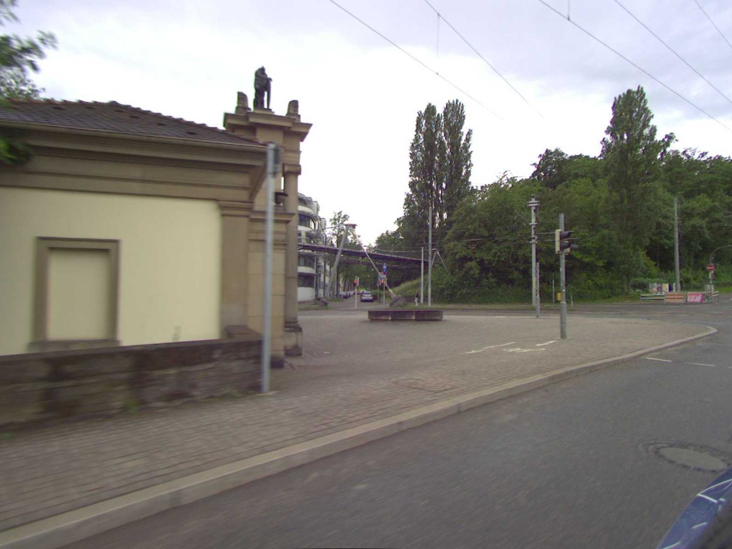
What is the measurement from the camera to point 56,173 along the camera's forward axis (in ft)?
22.8

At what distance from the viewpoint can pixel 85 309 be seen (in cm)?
727

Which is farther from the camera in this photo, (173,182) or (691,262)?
(691,262)

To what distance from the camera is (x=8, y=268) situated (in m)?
6.79

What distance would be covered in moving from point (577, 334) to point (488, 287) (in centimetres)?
3883

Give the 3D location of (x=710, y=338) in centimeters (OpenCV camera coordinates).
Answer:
(898, 160, 1225)

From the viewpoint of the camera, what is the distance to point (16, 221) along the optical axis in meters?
6.86

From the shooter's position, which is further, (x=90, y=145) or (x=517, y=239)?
(x=517, y=239)

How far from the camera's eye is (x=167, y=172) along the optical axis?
297 inches

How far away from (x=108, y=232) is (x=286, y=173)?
1003 centimetres

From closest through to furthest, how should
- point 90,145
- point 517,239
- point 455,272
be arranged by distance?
point 90,145 < point 517,239 < point 455,272

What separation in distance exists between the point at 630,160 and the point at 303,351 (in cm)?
4466

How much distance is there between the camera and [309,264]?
6960 centimetres

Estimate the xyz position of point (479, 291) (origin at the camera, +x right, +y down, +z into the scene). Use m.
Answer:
(12.77, 1.78, 51.82)

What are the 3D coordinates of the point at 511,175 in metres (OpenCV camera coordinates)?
(16.56, -10.90, 52.63)

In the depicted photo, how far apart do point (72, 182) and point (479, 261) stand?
50.3 meters

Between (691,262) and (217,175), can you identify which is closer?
(217,175)

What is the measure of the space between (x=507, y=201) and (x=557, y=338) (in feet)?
141

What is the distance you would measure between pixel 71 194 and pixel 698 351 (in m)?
12.3

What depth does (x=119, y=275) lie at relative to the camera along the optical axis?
24.0ft

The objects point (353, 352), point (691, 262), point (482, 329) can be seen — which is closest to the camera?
point (353, 352)

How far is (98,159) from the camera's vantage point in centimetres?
719

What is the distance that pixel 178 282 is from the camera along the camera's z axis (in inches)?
300
